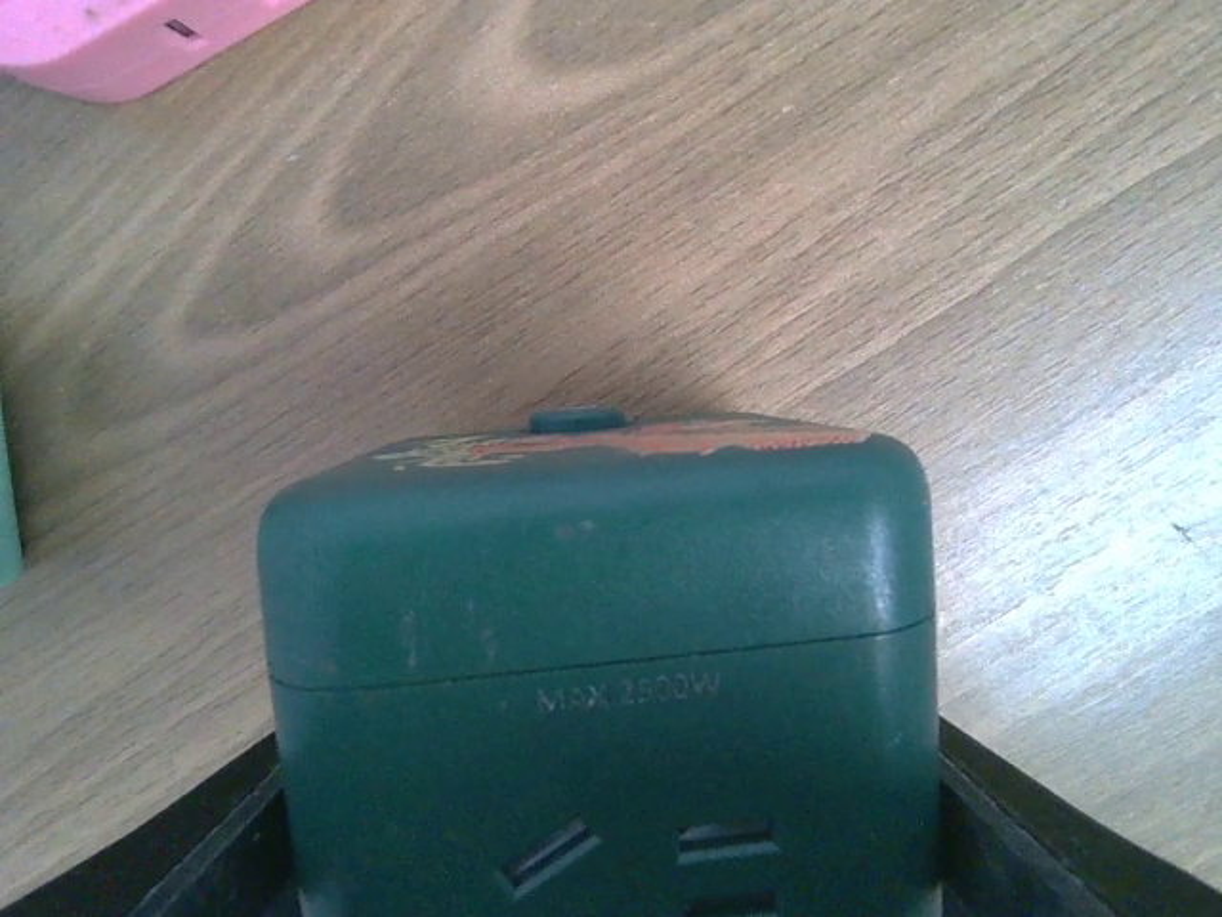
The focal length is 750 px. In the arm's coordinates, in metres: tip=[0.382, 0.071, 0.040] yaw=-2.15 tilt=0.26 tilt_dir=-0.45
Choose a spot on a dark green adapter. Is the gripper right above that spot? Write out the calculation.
Dark green adapter: pixel (600, 663)
Where the gripper would land: (614, 735)
Error right in the picture ~ -0.001 m
Error up in the picture ~ 0.023 m
Picture right, in the arm's axes = (cos(yaw), sin(yaw)) = (cos(-2.15), sin(-2.15)) = (-0.547, -0.837)
Picture up, in the arm's axes = (-sin(yaw), cos(yaw)) = (0.837, -0.547)
Move = error right * picture right + error up * picture up = -0.001 * (-0.547, -0.837) + 0.023 * (0.837, -0.547) = (0.020, -0.012) m
Target = tip + move = (0.382, 0.071) + (0.020, -0.012) = (0.402, 0.059) m
Distance to move = sqrt(0.020**2 + (-0.012)**2) = 0.023 m
Lined up (within 0.02 m)? 0.023 >= 0.02, so no
